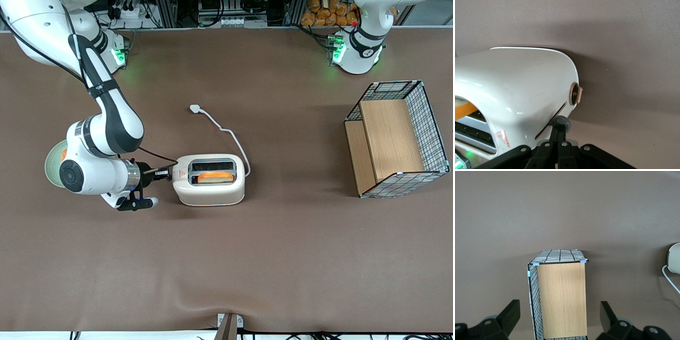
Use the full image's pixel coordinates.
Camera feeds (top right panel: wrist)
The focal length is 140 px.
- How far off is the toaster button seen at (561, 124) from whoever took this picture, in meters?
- Maybe 0.156 m.
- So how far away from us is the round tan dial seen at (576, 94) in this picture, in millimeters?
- It's 231 mm away.
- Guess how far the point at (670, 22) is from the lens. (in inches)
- That's 7.2 in.
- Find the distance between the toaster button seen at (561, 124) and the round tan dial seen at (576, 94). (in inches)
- Approximately 3.3 in.
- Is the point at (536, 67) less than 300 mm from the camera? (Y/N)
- Y
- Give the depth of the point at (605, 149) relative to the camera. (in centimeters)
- 31.3 cm, roughly.
